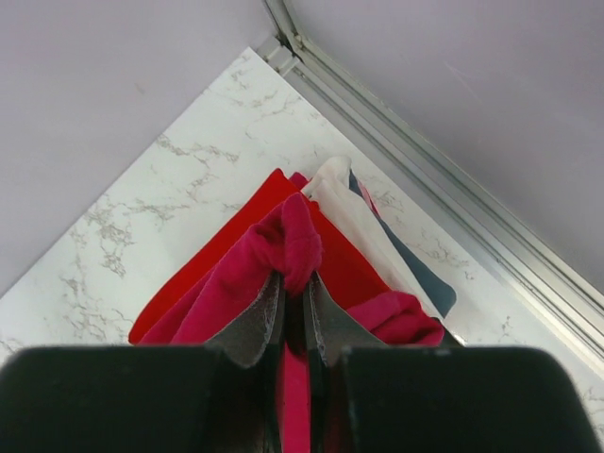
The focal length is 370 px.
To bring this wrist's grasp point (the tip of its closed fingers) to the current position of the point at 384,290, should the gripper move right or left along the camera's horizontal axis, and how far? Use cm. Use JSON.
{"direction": "right", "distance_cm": 7.1}

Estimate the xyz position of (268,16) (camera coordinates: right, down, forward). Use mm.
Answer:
(-47, -310, 539)

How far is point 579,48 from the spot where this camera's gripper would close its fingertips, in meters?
0.197

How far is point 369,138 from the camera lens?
1.614 ft

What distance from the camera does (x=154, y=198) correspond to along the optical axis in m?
0.552

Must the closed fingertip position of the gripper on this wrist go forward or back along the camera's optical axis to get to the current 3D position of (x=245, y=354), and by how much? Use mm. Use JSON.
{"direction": "back", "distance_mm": 78}

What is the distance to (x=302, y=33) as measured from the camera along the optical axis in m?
0.560

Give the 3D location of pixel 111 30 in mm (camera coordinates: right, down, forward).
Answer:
(-216, -225, 418)

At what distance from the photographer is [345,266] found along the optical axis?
1.010 ft

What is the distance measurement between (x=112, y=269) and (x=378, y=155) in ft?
1.377

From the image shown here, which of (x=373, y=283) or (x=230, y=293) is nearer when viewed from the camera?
(x=230, y=293)

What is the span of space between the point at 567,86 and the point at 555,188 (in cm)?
12.1

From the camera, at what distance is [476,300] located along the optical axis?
0.392 meters

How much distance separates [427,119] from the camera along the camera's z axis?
1.409 ft

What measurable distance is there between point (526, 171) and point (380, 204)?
158 millimetres

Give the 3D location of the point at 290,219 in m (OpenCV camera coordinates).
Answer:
(-0.004, -0.003, 0.132)

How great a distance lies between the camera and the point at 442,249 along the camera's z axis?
0.413 metres

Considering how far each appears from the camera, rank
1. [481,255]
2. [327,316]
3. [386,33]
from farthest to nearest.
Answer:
[481,255], [386,33], [327,316]

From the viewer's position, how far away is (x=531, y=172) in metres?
0.328

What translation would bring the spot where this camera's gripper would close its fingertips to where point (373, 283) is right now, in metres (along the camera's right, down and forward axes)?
(0.062, 0.025, 0.154)

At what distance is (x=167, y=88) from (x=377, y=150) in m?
0.309

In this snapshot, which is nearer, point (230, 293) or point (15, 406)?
point (15, 406)

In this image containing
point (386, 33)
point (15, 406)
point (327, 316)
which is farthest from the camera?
point (386, 33)

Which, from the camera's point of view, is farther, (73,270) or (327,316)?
(73,270)

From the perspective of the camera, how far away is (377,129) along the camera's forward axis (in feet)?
1.621

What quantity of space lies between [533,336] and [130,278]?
0.512m

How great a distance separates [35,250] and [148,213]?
207 mm
